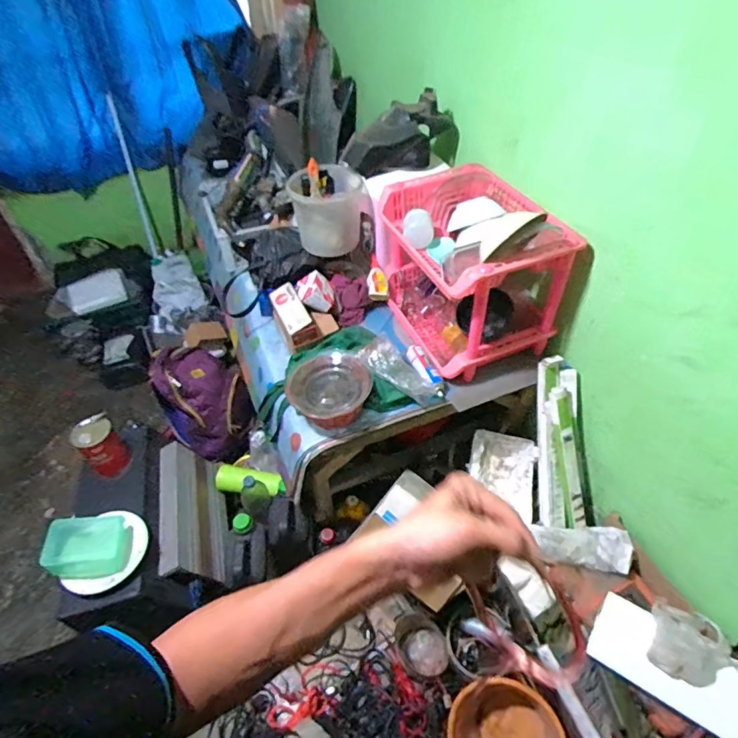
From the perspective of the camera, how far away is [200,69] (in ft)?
6.475

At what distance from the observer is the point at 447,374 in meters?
1.182

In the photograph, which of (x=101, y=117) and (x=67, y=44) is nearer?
(x=67, y=44)

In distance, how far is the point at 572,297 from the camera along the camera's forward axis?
1.128 m

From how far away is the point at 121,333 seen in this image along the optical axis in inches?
88.11

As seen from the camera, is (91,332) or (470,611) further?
(91,332)

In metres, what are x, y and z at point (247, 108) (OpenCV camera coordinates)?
(-0.538, -1.148, 2.046)

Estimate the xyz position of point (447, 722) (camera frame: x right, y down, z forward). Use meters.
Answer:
(0.186, 0.838, 1.101)

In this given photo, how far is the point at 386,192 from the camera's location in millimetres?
1241

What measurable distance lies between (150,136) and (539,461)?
80.39 inches

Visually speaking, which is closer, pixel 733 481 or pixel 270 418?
pixel 733 481

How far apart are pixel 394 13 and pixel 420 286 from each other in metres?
0.941

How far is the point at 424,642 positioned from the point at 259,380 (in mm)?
889

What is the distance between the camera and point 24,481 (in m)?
1.823

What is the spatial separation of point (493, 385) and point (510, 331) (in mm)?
147

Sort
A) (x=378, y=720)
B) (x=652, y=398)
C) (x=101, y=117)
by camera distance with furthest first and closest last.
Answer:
(x=101, y=117), (x=378, y=720), (x=652, y=398)

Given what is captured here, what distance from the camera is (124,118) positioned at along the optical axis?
1899mm

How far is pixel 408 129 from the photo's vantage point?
1.254m

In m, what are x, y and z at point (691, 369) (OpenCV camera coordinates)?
(0.625, 0.001, 0.898)

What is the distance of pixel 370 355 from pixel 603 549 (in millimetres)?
776

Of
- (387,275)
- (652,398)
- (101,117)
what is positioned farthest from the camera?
(101,117)

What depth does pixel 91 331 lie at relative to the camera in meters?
2.181

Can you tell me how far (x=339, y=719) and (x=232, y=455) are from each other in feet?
2.980
